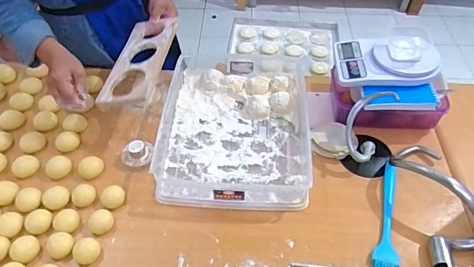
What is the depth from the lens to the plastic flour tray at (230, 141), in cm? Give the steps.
Opposite edges: (150, 161), (312, 161)
Physical span parallel to the image plane ≈ 33.3 cm
Span in pixels = 312 − 150 = 162 px
Focal length ≈ 390 px
Depth = focal length × physical span / span in pixels = 390 × 33.3 / 162 = 80.2 cm
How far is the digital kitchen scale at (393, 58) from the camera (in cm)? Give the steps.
Opposite edges: (334, 62), (441, 60)
Physical span parallel to the image plane ≈ 21.0 cm
Span in pixels = √((441 − 334)² + (62 − 60)²) = 107 px
Depth = focal length × physical span / span in pixels = 390 × 21.0 / 107 = 76.5 cm
